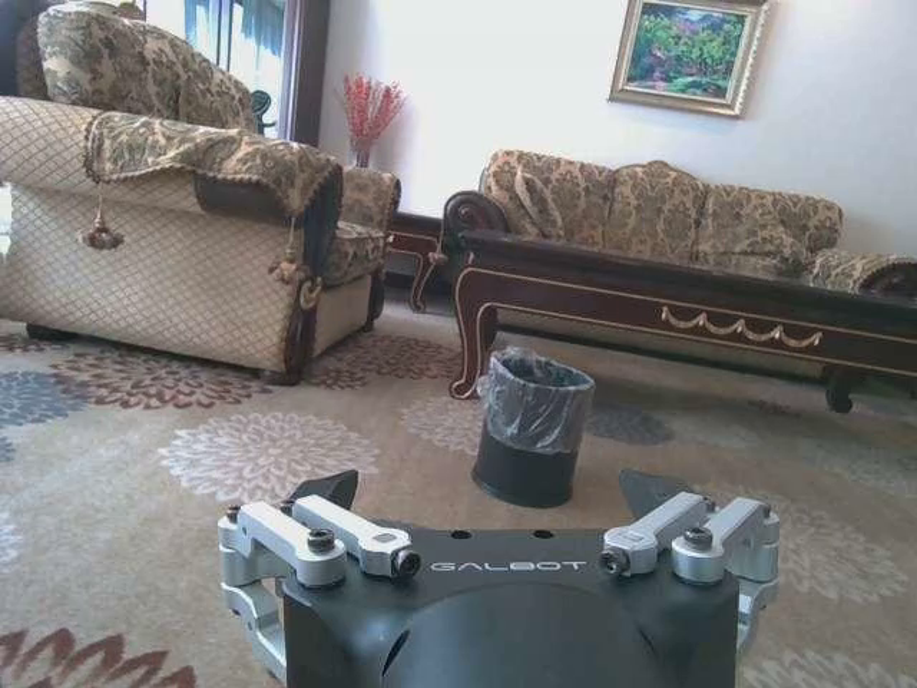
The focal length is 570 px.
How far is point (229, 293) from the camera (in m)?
1.551
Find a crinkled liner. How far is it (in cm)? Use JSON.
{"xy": [536, 397], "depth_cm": 111.2}
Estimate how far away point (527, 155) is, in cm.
331.9
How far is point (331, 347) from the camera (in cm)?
212.0
